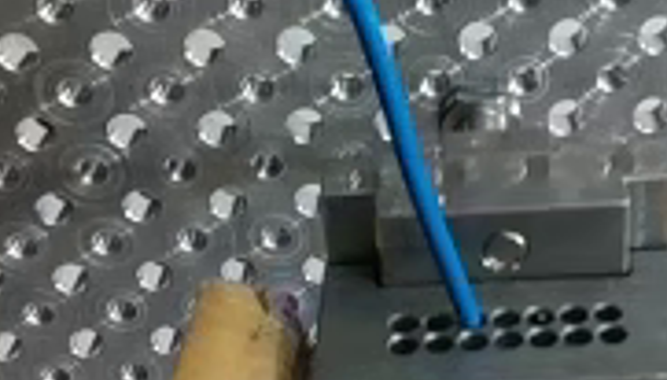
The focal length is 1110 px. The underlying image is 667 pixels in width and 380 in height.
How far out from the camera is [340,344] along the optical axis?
0.123m

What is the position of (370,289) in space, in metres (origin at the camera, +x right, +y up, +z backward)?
(0.004, -0.012, -0.131)

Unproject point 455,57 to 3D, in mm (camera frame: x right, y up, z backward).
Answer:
(28, 31, -253)

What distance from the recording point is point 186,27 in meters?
0.255

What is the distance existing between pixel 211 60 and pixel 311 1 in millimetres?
27

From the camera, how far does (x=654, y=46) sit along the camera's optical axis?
0.247m

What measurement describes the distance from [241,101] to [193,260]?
0.150 ft

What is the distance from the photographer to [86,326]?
0.295 metres

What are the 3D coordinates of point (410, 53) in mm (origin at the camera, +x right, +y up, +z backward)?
(18, 31, -253)

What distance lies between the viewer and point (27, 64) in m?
0.261

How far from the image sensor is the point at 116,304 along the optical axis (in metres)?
0.293

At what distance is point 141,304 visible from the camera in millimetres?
291

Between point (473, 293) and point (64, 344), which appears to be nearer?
point (473, 293)

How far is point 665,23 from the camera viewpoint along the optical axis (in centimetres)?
24.4

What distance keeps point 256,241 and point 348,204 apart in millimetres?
149

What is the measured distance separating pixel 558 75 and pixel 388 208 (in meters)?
0.136

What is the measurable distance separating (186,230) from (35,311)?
4.8 cm

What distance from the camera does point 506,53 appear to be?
9.89 inches

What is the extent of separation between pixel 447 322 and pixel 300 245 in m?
0.158

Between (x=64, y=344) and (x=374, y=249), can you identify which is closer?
(x=374, y=249)
